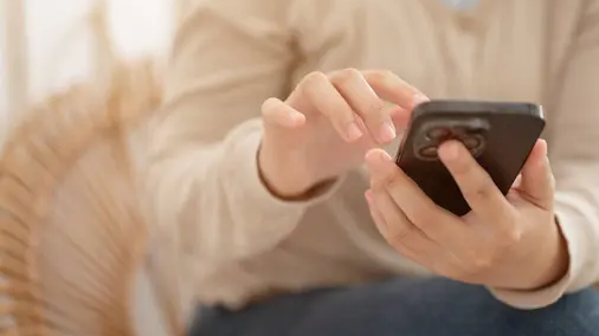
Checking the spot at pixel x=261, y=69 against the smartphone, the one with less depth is the smartphone.
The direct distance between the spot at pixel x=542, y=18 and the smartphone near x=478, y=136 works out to thirty-two centimetres.
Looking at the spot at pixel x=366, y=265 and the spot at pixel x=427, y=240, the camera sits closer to the spot at pixel x=427, y=240.
